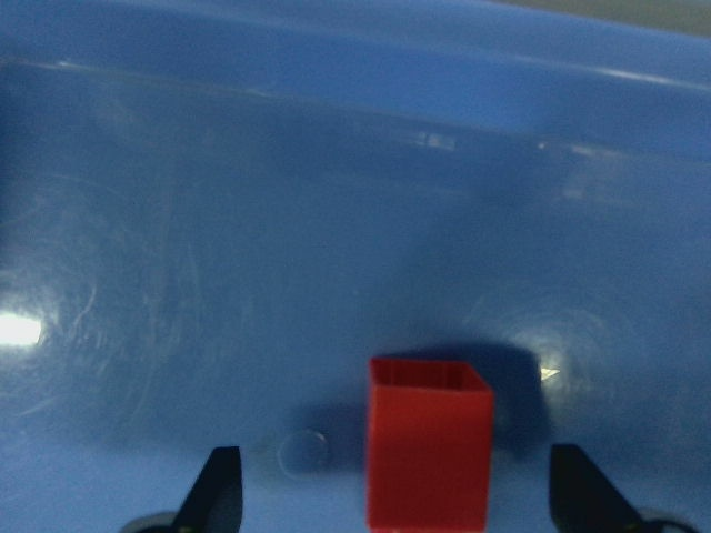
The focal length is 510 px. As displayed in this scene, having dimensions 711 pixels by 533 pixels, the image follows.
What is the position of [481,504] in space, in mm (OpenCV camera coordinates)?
(30, 60, 129)

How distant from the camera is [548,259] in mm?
160

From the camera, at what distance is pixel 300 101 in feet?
0.509

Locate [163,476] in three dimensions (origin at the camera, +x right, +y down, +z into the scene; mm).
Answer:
(-62, 67, 162)

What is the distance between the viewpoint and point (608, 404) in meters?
0.163

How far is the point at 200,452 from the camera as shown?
6.39 inches

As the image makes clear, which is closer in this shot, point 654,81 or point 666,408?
point 654,81

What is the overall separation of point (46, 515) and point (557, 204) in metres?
0.188

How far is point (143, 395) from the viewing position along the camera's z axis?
0.161 m

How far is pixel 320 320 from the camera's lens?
161mm

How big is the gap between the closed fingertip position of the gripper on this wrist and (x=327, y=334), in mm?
43

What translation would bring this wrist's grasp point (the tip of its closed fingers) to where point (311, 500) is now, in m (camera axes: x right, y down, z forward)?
(-0.027, 0.016, 0.004)

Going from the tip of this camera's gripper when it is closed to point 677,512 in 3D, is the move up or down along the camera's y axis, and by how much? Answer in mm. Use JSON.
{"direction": "down", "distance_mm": 22}

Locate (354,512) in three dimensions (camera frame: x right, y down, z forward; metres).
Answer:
(-0.002, 0.079, 0.165)

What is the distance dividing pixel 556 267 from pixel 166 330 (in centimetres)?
12.3

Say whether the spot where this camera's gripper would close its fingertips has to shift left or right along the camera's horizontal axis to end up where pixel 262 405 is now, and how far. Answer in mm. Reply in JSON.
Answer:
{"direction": "left", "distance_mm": 43}

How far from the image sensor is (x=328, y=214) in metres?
0.158

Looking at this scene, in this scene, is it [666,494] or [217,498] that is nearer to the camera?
[217,498]

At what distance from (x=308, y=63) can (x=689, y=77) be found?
0.098 m

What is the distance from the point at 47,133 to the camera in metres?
0.154

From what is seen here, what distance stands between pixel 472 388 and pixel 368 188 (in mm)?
66

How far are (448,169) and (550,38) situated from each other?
46 mm

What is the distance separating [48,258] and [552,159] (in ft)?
0.517

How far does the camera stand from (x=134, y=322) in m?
0.159

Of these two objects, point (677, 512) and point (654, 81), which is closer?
point (654, 81)
